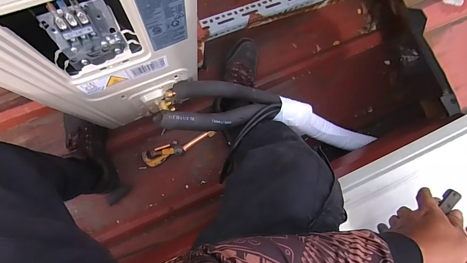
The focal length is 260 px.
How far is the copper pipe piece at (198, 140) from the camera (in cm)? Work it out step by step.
Edge pixels: (182, 149), (214, 131)
Actual size parallel to the image plane ≈ 8.1 cm
Apparent size = √((214 - 182)² + (149 - 131)²) = 37 px
Distance from the camera = focal length · actual size / apparent size = 260 · 8.1 / 37 = 56.9 cm
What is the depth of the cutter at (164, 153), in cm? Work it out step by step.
Edge pixels: (143, 161), (182, 147)
Actual size parallel to the image plane ≈ 13.8 cm
Apparent size = √((182 - 143)² + (161 - 147)²) = 41 px
Distance from the camera = focal length · actual size / apparent size = 260 · 13.8 / 41 = 87.5 cm
